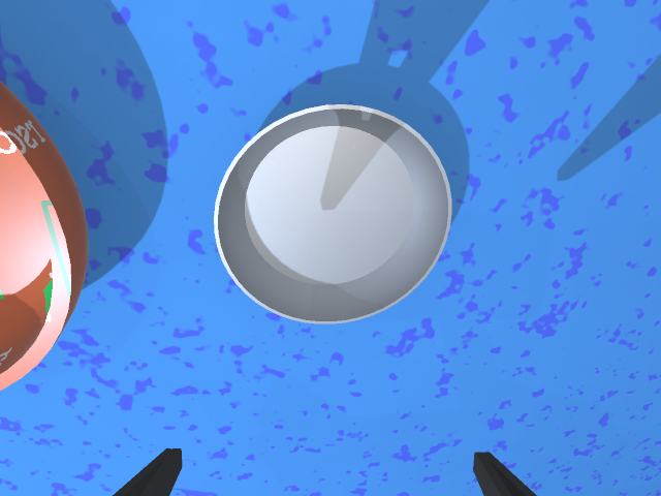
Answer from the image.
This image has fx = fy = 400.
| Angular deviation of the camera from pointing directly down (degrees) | 29 deg |
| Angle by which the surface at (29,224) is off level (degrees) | 0 deg |
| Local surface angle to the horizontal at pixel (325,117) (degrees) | 55 deg |
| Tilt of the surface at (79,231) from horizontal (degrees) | 83 deg |
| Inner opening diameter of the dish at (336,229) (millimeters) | 68 millimetres |
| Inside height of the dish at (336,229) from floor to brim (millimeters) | 12 millimetres |
